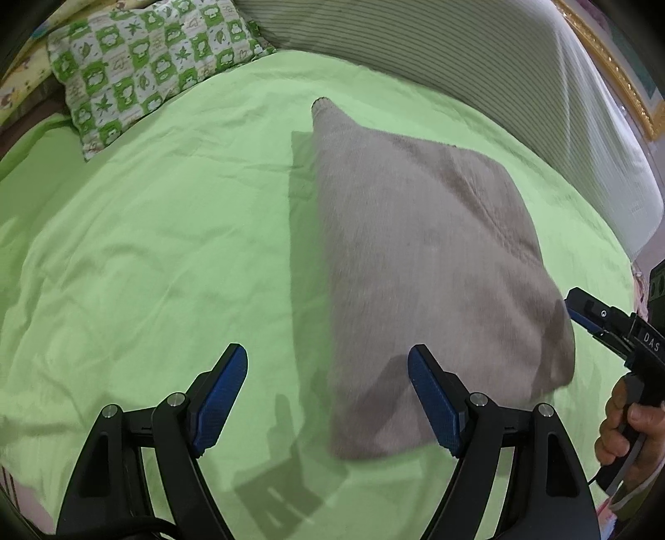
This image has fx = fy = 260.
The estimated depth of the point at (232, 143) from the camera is 237 millimeters.
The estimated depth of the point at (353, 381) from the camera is 128 millimeters.
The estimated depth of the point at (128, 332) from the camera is 142 millimeters.
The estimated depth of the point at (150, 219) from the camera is 183 millimeters.
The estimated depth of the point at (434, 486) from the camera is 136 millimeters.
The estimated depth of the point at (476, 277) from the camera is 163 millimeters.
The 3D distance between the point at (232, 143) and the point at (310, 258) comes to 162 millimeters.
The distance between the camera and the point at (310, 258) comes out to 204 millimeters.
